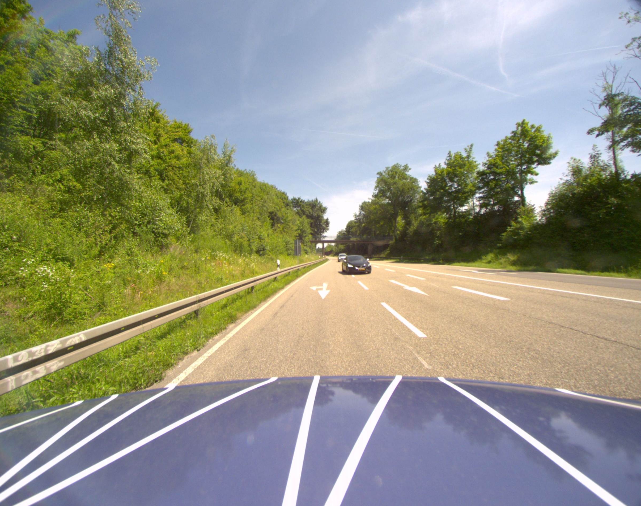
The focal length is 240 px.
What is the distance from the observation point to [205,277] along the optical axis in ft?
40.0

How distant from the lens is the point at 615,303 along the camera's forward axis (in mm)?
6804

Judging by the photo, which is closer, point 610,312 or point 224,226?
point 610,312

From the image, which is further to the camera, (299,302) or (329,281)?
(329,281)

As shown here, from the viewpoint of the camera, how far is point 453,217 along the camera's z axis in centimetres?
3422

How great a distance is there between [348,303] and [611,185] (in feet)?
74.1

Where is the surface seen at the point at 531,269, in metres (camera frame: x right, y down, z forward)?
(15.18, 1.17, 17.62)

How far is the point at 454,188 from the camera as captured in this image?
117 feet

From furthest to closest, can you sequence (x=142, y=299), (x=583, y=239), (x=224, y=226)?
1. (x=224, y=226)
2. (x=583, y=239)
3. (x=142, y=299)

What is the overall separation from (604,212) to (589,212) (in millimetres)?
2138

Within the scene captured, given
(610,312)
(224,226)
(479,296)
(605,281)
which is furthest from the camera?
(224,226)

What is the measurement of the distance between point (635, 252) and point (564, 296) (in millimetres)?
13490

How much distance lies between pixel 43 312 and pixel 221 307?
3.70 metres

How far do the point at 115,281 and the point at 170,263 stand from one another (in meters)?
3.12

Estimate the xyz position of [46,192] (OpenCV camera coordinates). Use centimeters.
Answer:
(-1190, -263, 1034)

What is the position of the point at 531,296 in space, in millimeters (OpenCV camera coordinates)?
(7025, 1453, 8144)

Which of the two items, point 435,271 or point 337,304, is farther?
point 435,271

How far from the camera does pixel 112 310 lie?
6171 mm

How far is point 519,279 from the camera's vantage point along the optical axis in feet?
40.7

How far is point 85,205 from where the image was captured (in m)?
10.4

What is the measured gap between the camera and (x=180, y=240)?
46.7 feet

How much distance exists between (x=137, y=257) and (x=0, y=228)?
4.37 metres

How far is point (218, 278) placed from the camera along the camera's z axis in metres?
12.7
